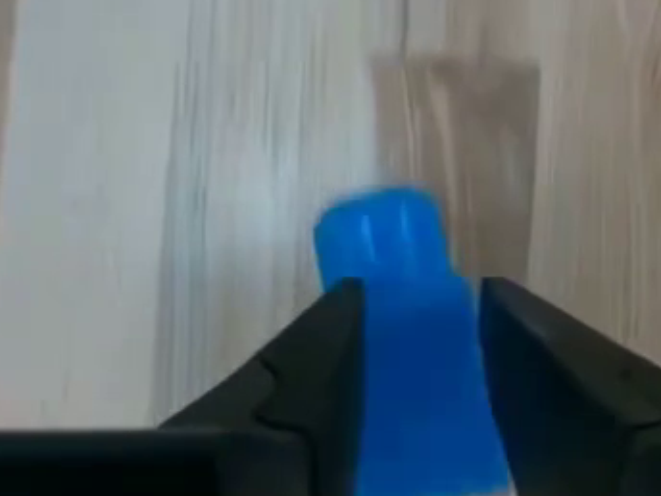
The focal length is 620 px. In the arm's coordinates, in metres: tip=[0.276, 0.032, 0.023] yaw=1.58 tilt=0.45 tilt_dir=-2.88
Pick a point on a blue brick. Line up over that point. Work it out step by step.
Blue brick: pixel (404, 335)
Going straight down, the gripper lands at: (431, 303)
Offset right in the image ≈ -0.005 m
Offset up in the image ≈ -0.005 m
Image right, in the arm's axes = (cos(yaw), sin(yaw)) = (cos(1.58), sin(1.58)) = (-0.009, 1.000)
Image up, in the arm's axes = (-sin(yaw), cos(yaw)) = (-1.000, -0.009)
Move = offset right × image right + offset up × image up = -0.005 × (-0.009, 1.000) + (-0.005) × (-1.000, -0.009) = (0.005, -0.005) m
Goal = tip + move = (0.276, 0.032) + (0.005, -0.005) = (0.281, 0.027) m
Distance to move = √(0.005² + (-0.005)²) = 0.007 m
Already lined up (within 0.02 m)? 0.007 < 0.02, so yes
